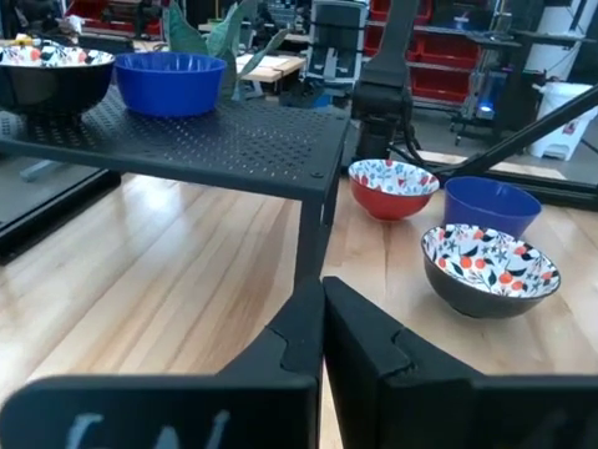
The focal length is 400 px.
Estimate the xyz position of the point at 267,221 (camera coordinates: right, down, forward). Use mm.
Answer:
(-40, -4, 511)

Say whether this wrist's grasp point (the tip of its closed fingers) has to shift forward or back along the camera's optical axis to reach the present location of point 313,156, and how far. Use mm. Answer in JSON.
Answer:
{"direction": "forward", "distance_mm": 226}

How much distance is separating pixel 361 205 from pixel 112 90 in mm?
335

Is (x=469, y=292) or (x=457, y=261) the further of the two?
(x=457, y=261)

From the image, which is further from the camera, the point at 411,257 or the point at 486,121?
the point at 486,121

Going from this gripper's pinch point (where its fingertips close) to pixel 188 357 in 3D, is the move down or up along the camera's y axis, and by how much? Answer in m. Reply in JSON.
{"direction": "down", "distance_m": 0.083}

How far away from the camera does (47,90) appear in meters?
0.311

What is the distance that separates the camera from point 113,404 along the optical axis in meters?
0.033

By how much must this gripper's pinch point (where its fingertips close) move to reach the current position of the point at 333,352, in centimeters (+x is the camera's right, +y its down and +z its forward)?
(0.1, 0.8, -2.0)

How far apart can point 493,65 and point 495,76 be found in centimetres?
9.5

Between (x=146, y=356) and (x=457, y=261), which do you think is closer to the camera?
(x=146, y=356)

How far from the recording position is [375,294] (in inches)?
15.86

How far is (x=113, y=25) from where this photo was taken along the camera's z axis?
2.976m

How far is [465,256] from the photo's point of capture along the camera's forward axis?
43.0 centimetres

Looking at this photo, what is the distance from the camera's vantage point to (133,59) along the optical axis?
41.3 cm

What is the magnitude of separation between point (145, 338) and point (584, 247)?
0.541m

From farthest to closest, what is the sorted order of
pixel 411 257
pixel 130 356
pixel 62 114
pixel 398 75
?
1. pixel 398 75
2. pixel 411 257
3. pixel 62 114
4. pixel 130 356

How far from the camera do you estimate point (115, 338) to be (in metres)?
0.319

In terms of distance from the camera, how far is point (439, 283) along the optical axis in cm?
36.6

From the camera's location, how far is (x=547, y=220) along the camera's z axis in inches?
23.31

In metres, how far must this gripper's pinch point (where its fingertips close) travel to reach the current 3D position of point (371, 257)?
0.359

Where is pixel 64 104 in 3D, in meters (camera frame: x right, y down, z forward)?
(-0.194, -0.099, 0.326)

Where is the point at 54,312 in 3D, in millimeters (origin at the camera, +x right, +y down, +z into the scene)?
(-210, 75, 337)

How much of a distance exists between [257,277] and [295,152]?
5.44 inches

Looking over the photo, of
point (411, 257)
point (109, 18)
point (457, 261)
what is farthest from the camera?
point (109, 18)

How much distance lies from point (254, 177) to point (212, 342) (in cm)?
14.1

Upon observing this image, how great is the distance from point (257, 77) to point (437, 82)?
8.449ft
